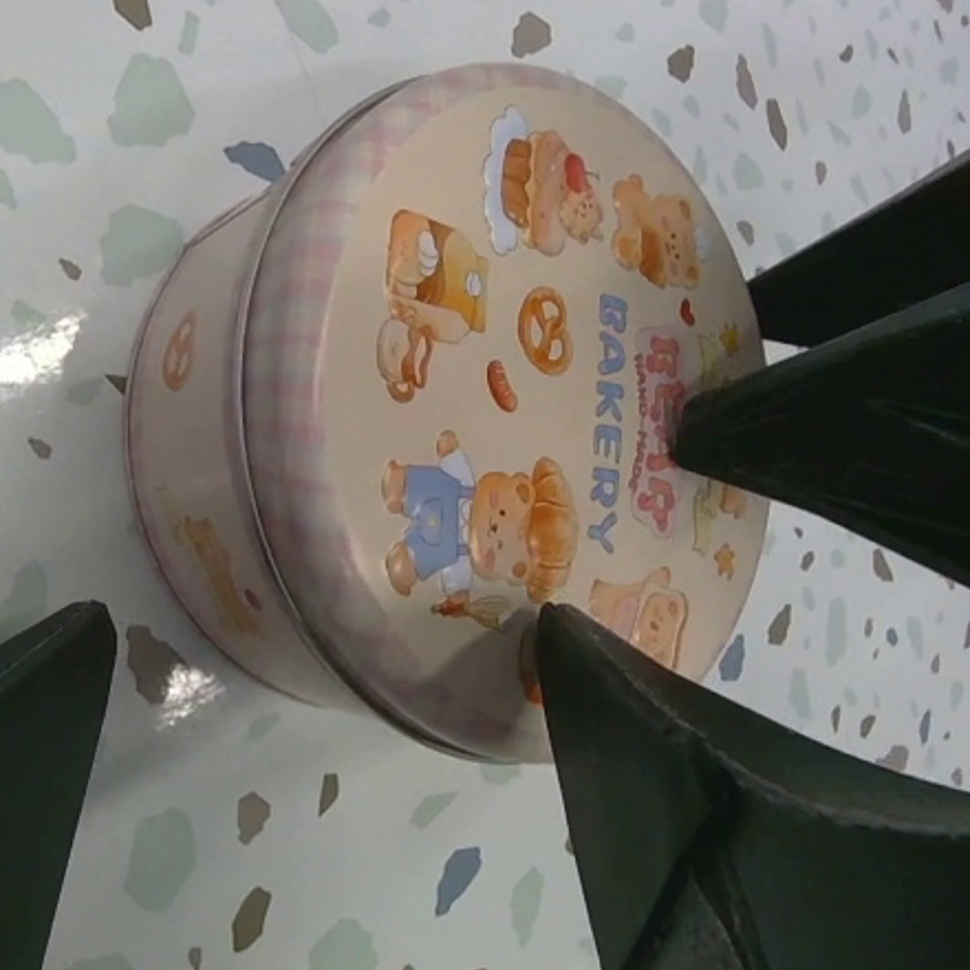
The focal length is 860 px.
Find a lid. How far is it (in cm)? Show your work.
Location: (499, 294)
Edge pixels: (498, 64), (509, 759)
Size in the image = √((509 - 498)² + (759 - 64)²) = 695 px
True size ≈ 12.3 cm
Distance = focal length × true size / size in the image = 860 × 12.3 / 695 = 15.2 cm
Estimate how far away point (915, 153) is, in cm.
40.6
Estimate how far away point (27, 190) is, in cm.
17.5
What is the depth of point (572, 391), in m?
0.158
